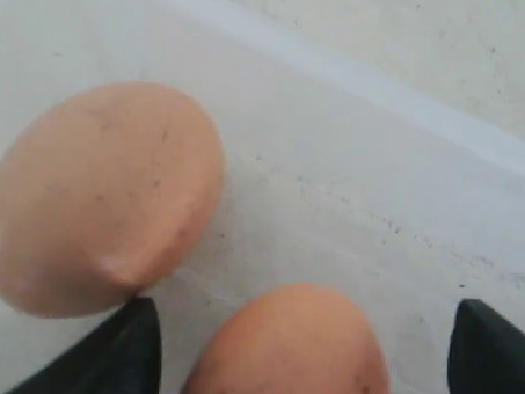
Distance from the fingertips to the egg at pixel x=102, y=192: 2.0 inches.
